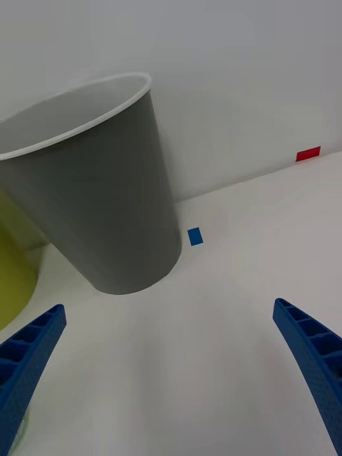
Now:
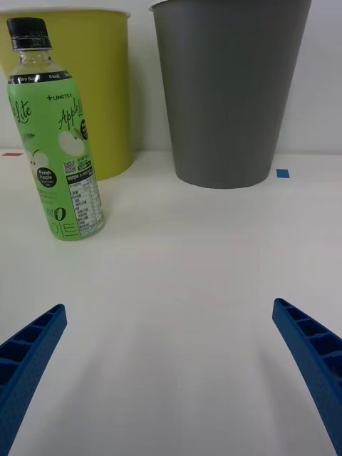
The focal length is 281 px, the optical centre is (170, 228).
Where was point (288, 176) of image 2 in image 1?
[200, 239]
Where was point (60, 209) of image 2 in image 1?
out of view
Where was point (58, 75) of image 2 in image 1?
out of view
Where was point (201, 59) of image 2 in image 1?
[52, 204]
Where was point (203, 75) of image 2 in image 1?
[64, 216]
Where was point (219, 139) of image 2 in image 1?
[114, 257]
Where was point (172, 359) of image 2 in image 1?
out of view
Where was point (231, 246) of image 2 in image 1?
[168, 399]
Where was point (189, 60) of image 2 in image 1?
[39, 207]
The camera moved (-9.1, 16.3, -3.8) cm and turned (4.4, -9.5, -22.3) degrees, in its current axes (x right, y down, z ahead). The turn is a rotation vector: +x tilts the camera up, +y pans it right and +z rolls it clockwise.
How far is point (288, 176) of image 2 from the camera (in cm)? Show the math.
In image 1: (200, 239)
Lens distortion: small
Corrected for the turn = (200, 239) rotated by (-4.4, 9.5, 22.3) degrees = (237, 281)
Parallax in y = 281 - 176 = 105 px
Pixels from centre = 281 - 228 = 53 px
Depth = (focal length * move down - pixels from centre * move ahead) / parallax = (281 * 16.3 - 53 * (-3.8)) / 105 = (4580.3 - (-201.4)) / 105 = 4781.7 / 105 = 45.5 cm
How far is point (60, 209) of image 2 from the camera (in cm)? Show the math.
In image 1: out of view, so can't triangulate
Estimated depth ~ 29.5 cm
